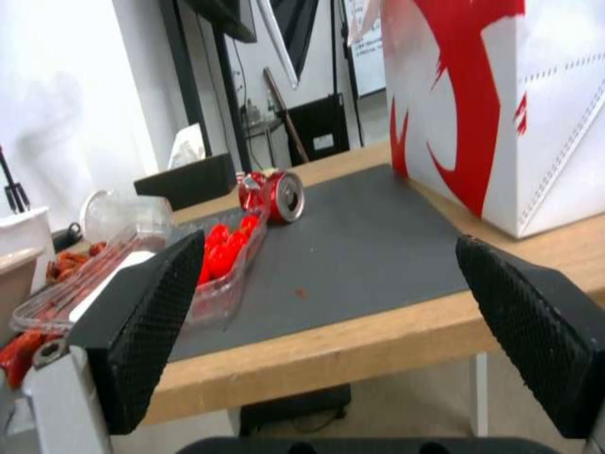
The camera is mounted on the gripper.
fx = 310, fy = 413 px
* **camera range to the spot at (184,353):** 251 mm
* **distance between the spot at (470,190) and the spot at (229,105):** 1271 mm
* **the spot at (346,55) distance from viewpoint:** 2502 mm
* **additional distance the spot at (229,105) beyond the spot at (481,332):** 1201 mm
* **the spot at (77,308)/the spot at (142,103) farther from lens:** the spot at (142,103)
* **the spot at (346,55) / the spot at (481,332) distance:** 2566 mm
